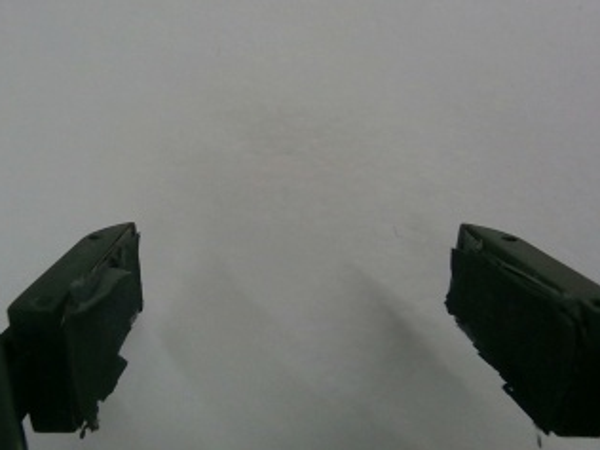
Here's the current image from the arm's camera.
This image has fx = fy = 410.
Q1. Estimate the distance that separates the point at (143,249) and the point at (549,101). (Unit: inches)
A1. 6.8

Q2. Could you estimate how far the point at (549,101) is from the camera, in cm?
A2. 18.1

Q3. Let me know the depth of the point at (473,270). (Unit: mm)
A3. 91

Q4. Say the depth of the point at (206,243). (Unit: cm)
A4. 13.1

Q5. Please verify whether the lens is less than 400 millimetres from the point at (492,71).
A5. yes

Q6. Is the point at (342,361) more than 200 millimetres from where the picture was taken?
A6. no

